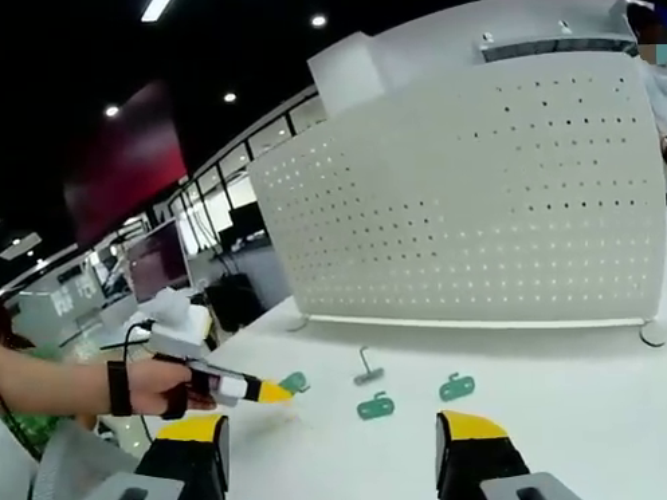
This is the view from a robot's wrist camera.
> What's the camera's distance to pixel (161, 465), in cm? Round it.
Its depth is about 5 cm.
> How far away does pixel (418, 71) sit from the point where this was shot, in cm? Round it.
232 cm from the camera.
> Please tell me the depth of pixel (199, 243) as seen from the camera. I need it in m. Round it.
Its depth is about 5.70 m.
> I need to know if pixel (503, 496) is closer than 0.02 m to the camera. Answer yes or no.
no
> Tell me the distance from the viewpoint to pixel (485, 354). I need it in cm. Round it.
Close to 33 cm.
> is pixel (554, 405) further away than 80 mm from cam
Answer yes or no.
yes
